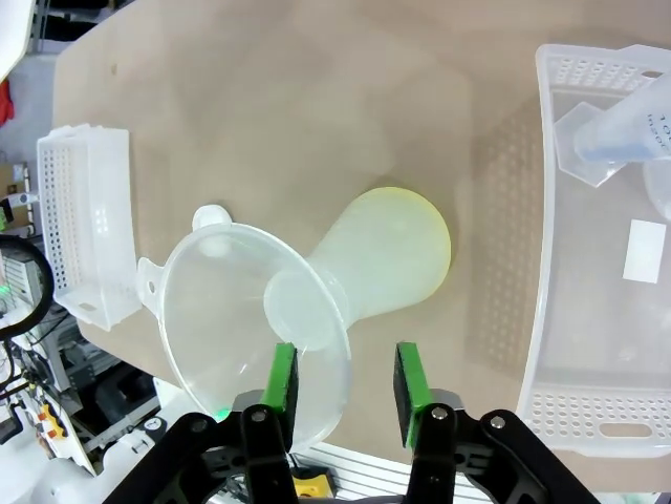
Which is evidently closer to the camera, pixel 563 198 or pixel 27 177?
pixel 563 198

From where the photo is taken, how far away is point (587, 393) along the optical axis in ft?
0.935

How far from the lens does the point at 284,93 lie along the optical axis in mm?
347

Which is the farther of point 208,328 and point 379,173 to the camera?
point 379,173

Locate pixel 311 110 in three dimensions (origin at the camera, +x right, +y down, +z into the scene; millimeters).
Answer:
(-24, -140, 339)

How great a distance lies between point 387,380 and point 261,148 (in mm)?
270

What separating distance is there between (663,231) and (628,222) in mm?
36

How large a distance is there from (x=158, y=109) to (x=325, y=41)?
0.242 metres

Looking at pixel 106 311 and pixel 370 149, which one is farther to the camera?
pixel 106 311

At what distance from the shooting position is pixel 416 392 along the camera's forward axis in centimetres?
11.0

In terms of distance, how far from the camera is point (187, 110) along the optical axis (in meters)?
0.403

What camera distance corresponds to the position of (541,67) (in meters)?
0.190

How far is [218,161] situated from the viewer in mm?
400

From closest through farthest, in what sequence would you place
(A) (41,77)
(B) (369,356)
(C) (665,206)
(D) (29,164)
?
1. (C) (665,206)
2. (B) (369,356)
3. (A) (41,77)
4. (D) (29,164)

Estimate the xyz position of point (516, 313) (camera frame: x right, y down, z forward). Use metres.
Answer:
(0.155, 0.047, 0.304)

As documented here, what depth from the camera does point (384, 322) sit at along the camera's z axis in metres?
0.361

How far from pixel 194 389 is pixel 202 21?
0.403 metres

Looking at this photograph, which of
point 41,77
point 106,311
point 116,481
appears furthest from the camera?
point 41,77

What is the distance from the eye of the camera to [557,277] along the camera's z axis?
0.281 meters

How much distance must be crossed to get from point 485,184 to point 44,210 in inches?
25.81

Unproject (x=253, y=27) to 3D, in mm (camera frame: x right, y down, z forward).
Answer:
(-88, -243, 342)

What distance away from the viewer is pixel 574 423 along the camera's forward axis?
0.826ft

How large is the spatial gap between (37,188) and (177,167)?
3046 millimetres
